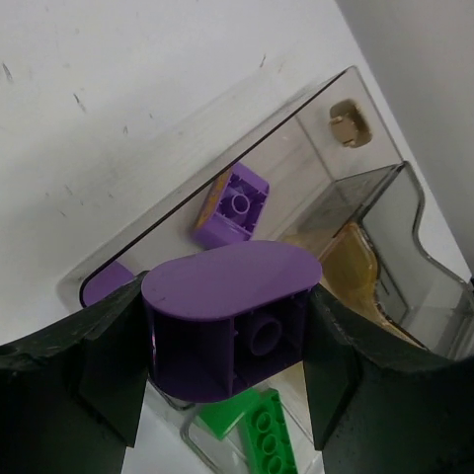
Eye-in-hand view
A time-of-flight sensor at the camera times light round trips. Which gives the shorter round trip: the purple lego near (226, 306) or the green lego near (264, 432)?
the purple lego
To stretch a string straight from the camera to one object, which needs the shorter string, the green lego near (264, 432) or the purple lego near (226, 306)?
the purple lego
